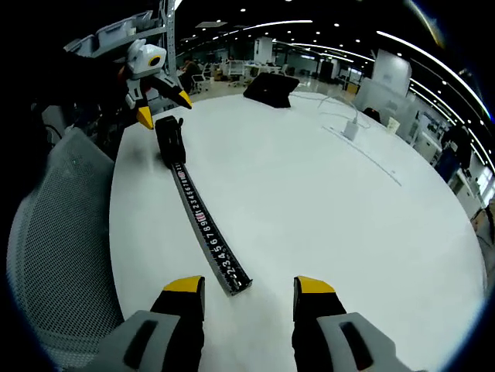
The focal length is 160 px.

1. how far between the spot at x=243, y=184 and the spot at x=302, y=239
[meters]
0.122
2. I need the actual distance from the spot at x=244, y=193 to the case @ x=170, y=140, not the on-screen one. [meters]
0.169
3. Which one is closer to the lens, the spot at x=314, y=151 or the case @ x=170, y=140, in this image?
case @ x=170, y=140
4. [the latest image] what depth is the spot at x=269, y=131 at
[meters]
0.382
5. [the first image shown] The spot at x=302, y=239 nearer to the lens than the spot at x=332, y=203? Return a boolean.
True
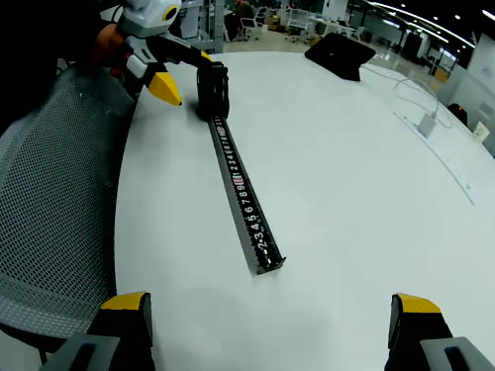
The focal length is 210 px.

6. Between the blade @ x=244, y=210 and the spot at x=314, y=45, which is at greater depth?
spot at x=314, y=45
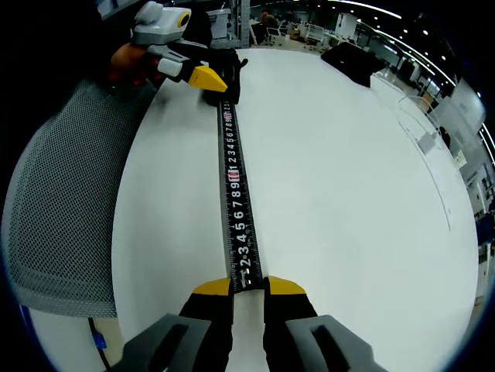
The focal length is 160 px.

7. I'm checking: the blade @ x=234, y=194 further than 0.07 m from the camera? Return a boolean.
True
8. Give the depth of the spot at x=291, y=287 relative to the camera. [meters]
0.086
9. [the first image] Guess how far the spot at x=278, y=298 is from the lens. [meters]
0.145
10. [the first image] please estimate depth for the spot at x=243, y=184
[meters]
0.256
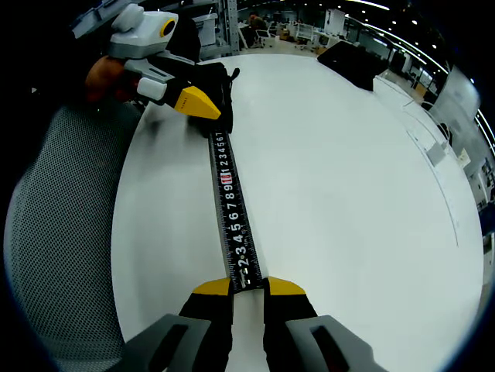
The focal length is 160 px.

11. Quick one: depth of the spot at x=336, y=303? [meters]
0.108
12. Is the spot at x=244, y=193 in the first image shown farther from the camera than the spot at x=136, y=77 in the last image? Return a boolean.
True
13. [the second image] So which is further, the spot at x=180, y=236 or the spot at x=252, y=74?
spot at x=252, y=74
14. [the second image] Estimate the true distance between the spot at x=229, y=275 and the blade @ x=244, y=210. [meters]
0.063
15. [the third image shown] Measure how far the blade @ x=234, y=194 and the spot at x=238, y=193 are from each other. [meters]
0.004
